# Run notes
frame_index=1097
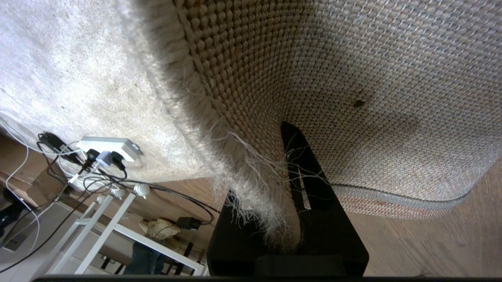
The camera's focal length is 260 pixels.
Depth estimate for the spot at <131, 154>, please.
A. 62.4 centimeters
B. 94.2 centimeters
A

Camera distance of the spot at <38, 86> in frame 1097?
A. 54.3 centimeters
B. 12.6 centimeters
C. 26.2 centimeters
A

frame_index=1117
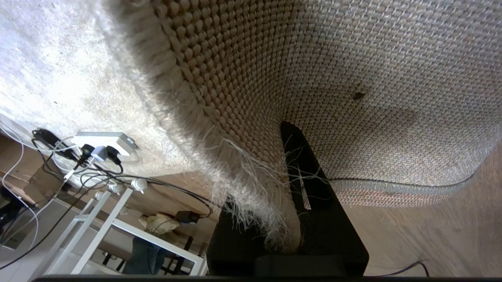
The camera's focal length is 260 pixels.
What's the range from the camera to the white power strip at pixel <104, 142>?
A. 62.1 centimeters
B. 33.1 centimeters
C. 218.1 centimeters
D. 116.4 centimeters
A

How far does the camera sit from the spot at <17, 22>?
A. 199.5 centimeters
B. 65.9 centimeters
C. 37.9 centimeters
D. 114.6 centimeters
C

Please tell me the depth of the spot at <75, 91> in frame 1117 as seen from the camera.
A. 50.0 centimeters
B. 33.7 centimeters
A

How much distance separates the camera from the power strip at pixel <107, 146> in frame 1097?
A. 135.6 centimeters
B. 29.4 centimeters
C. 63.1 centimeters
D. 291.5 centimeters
C

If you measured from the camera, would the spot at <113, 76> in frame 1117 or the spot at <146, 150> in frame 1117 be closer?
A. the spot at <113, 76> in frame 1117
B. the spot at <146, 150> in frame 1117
A

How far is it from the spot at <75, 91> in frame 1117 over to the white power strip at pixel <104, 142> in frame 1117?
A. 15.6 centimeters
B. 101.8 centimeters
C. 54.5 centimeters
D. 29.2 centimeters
A

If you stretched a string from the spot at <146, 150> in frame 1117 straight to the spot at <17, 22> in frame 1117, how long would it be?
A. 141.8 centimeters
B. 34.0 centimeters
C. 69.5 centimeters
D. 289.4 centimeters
B

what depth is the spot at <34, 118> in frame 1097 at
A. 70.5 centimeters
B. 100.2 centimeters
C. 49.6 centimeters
A

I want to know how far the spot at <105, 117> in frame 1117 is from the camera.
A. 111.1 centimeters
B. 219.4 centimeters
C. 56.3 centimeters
C

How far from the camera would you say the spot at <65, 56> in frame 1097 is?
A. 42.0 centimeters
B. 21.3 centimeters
A

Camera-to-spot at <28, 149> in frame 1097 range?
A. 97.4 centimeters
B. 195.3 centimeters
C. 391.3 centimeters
A

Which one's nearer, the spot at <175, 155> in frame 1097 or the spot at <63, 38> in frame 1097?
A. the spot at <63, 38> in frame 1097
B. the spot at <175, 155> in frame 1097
A

